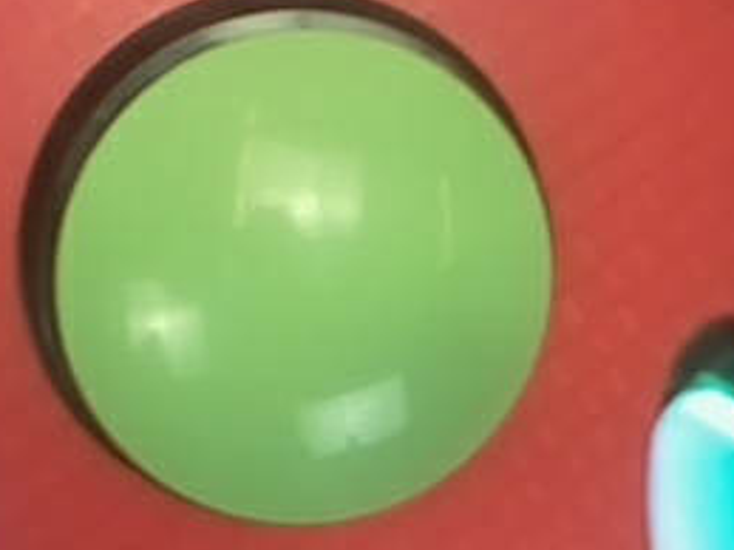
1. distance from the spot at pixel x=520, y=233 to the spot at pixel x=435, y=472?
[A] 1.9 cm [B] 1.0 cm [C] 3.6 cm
[C] 3.6 cm
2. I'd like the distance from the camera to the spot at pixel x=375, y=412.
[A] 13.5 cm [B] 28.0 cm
[A] 13.5 cm
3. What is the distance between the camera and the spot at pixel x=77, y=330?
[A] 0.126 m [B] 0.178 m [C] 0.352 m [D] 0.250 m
[A] 0.126 m
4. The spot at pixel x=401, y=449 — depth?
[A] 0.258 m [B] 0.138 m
[B] 0.138 m
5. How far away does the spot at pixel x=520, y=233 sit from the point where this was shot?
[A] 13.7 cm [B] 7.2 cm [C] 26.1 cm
[A] 13.7 cm
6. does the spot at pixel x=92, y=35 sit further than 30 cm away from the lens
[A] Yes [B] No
[B] No
